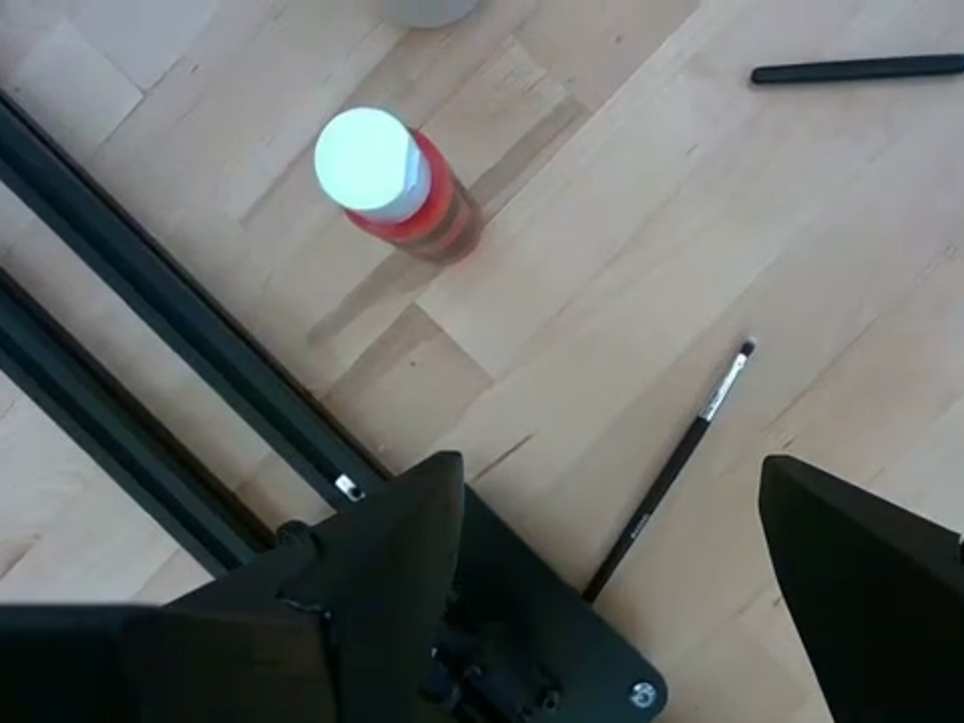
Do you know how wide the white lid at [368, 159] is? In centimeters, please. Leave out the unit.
3.1

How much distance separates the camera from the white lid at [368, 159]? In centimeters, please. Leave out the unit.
17.0

